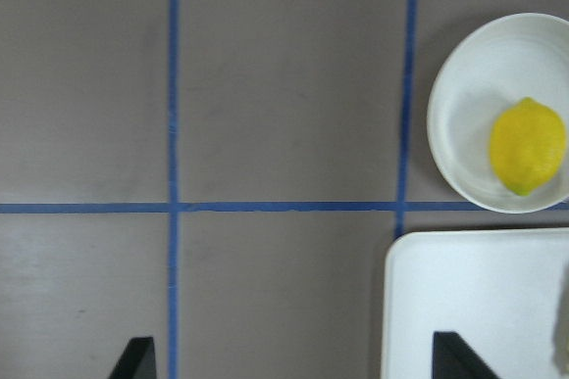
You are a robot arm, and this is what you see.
Operator: Q: in the gripper's frame, how should the end effector translate to align with the lemon seen at (528, 135), in metres? Digits only. Use signs: + is right and down.
Robot: 0.240, -0.070
Operator: camera image wise should i go up or down to be aiming at the bowl seen at (513, 58)
Robot: up
Operator: lateral delta fingertips to the bowl seen at (513, 58)
(in metres) Digits only. Count right as positive.
Robot: 0.250
Operator: Estimate depth: the bowl seen at (513, 58). (in metres) Digits only.
Robot: 0.466
